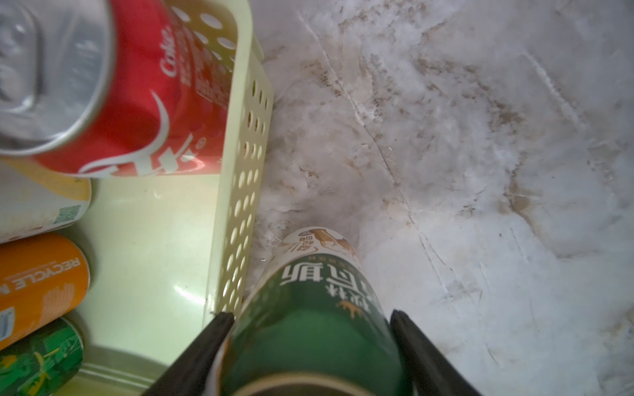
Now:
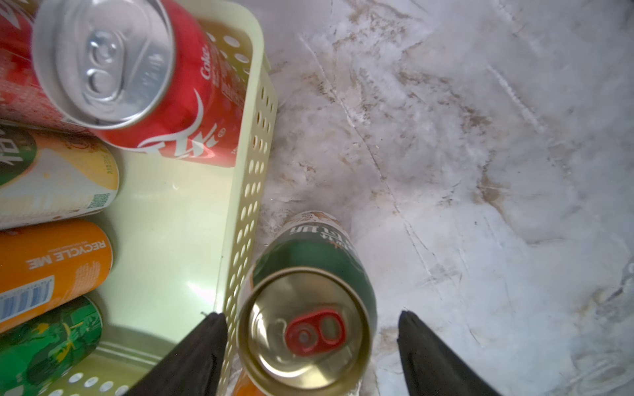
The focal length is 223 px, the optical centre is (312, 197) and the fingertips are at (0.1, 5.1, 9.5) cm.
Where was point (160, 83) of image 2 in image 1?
[94, 85]
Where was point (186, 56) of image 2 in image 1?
[134, 42]
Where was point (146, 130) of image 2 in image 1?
[85, 152]
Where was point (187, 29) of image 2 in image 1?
[136, 0]
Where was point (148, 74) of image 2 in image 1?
[77, 71]
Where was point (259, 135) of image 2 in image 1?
[250, 140]
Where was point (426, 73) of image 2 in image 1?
[450, 60]
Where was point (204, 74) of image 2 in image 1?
[166, 70]
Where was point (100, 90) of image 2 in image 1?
[9, 96]
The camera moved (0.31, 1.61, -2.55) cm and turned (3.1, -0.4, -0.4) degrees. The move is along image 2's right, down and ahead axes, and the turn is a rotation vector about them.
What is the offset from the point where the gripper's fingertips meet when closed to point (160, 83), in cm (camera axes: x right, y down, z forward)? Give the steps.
In image 1: (94, 85)
Lens distortion: small
Without the rotation = (94, 85) rotated by (-3.1, 0.4, 0.4) degrees = (103, 99)
Parallax in x = 103 - 160 = -57 px
Pixels from centre = 103 - 312 = -209 px
Depth = (focal length · move right - pixels from centre · move ahead) / parallax = (223 · 0.31 - (-209) · (-2.55)) / (-57) = (69.13 - 532.95) / (-57) = -463.82 / (-57) = 8.1 cm
Right of the camera ≈ -5.6 cm
Down from the camera ≈ -3.9 cm
From the fingertips = (right, down, depth) - fingertips = (-5.6, -3.9, 8.1) - (0.1, 5.1, 9.5) = (-5.7, -9.0, -1.4) cm
Is that point where the fingertips would close? no
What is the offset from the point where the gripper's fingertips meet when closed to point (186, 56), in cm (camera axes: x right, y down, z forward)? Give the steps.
In image 1: (134, 42)
Lens distortion: small
Without the rotation = (134, 42) rotated by (-3.1, 0.4, 0.4) degrees = (144, 59)
Parallax in x = 144 - 186 = -42 px
Pixels from centre = 144 - 312 = -168 px
Depth = (focal length · move right - pixels from centre · move ahead) / parallax = (223 · 0.31 - (-168) · (-2.55)) / (-42) = (69.13 - 428.4) / (-42) = -359.27 / (-42) = 8.6 cm
Right of the camera ≈ -4.8 cm
Down from the camera ≈ -5.1 cm
From the fingertips = (right, down, depth) - fingertips = (-4.8, -5.1, 8.6) - (0.1, 5.1, 9.5) = (-4.9, -10.2, -0.9) cm
Is that point where the fingertips would close? no
